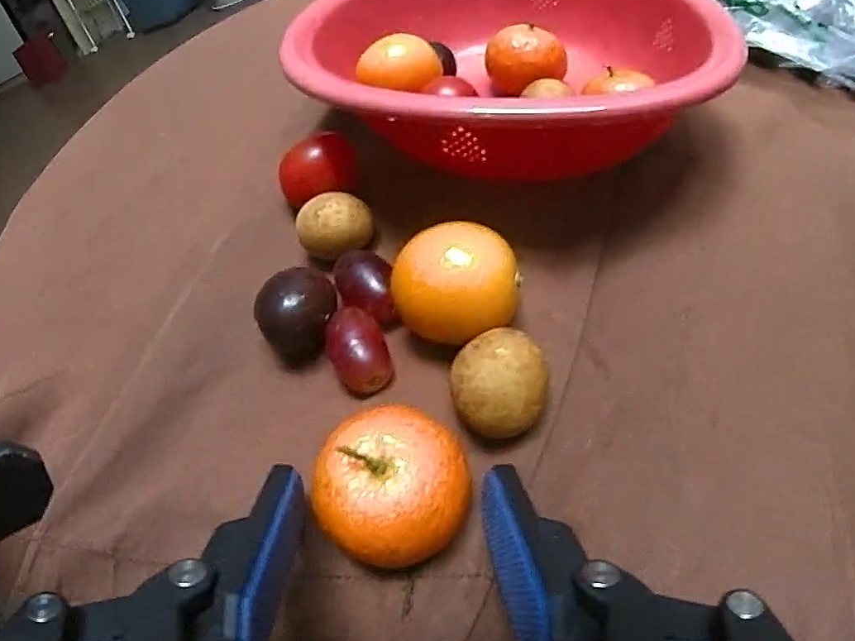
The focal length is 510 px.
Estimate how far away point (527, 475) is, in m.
0.128
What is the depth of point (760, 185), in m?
0.162
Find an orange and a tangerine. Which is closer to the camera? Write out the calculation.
Orange: at (390, 483), depth: about 10.7 cm
Tangerine: at (399, 61), depth: about 19.0 cm
Compare the depths: 10.7 < 19.0
Closer: orange
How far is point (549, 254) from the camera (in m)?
0.164
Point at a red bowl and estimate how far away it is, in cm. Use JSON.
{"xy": [616, 12], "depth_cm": 19.9}
